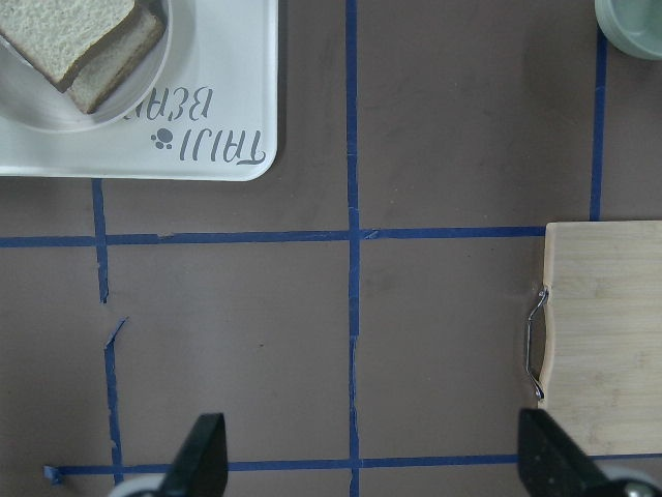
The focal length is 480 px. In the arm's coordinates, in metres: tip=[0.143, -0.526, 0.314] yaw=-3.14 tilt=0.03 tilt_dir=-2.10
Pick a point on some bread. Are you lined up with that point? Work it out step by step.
Bread: at (56, 33)
Going straight down, the gripper lands at: (341, 285)
Error right in the picture ≈ -0.226 m
Error up in the picture ≈ 0.218 m
Picture right, in the arm's axes = (cos(yaw), sin(yaw)) = (cos(-3.14), sin(-3.14)) = (-1.000, -0.002)
Picture up, in the arm's axes = (-sin(yaw), cos(yaw)) = (0.002, -1.000)
Move = error right × picture right + error up × picture up = -0.226 × (-1.000, -0.002) + 0.218 × (0.002, -1.000) = (0.226, -0.218) m
Goal = tip + move = (0.143, -0.526) + (0.226, -0.218) = (0.369, -0.744) m
Distance to move = √(0.226² + (-0.218)²) = 0.314 m
Lined up (within 0.02 m)? 0.314 ≥ 0.02, so no
